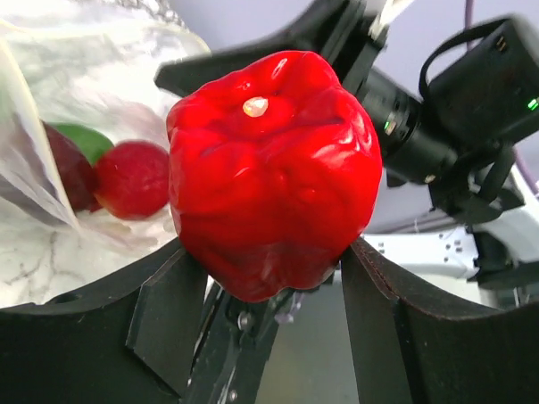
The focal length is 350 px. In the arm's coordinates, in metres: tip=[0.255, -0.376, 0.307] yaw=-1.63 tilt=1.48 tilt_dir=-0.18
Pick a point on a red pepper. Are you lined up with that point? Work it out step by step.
Red pepper: at (277, 163)
Spot straight below the gripper: (13, 321)
Error right in the image ≈ -0.046 m (measured parallel to the ground, though from here the point appears right of the landing spot)
Error up in the image ≈ -0.006 m (measured parallel to the ground, though from here the point appears above the landing spot)
Image right, in the arm's axes = (cos(yaw), sin(yaw)) = (cos(-1.63), sin(-1.63)) = (-0.059, -0.998)
Image up, in the arm's axes = (-sin(yaw), cos(yaw)) = (0.998, -0.059)
Move = error right × image right + error up × image up = -0.046 × (-0.059, -0.998) + (-0.006) × (0.998, -0.059) = (-0.003, 0.046) m
New position = tip + move = (0.255, -0.376) + (-0.003, 0.046) = (0.252, -0.330) m
Distance to move = √((-0.003)² + 0.046²) = 0.046 m
Lined up (within 0.02 m)? 0.046 ≥ 0.02, so no
